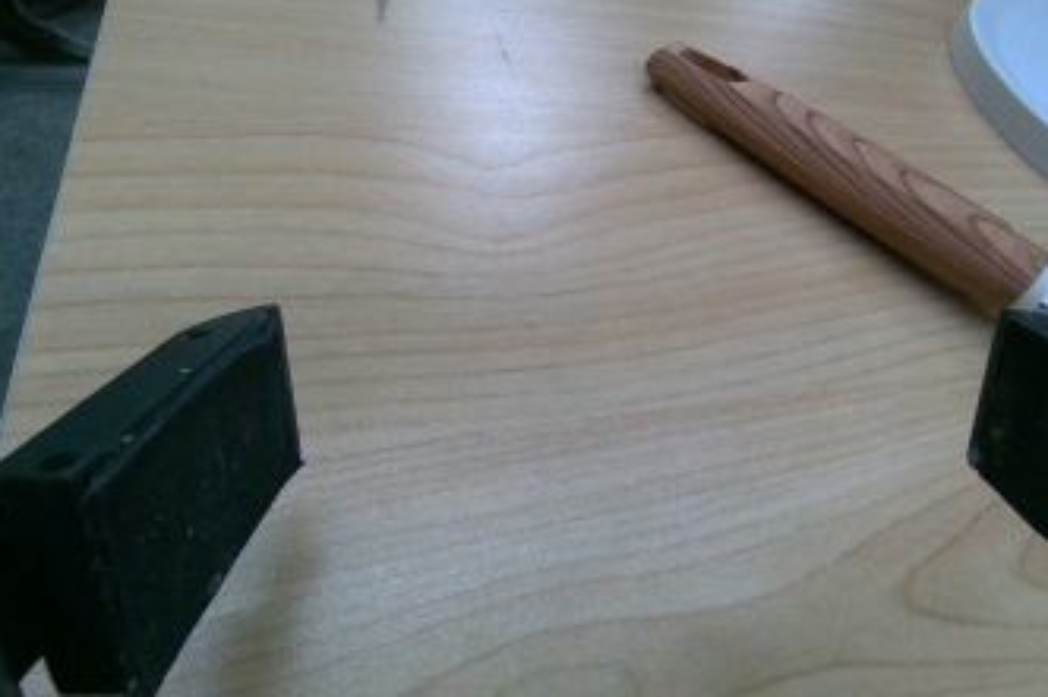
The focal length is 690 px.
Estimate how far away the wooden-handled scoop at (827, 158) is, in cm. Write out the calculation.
Real size ≈ 12.2 cm
Edge pixels: (658, 51), (1047, 298)
Size in pixels = √((1047 - 658)² + (298 - 51)²) = 461 px
Distance = focal length · real size / size in pixels = 690 · 12.2 / 461 = 18.3 cm
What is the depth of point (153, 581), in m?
0.064
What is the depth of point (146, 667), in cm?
6.3
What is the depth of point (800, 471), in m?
0.136
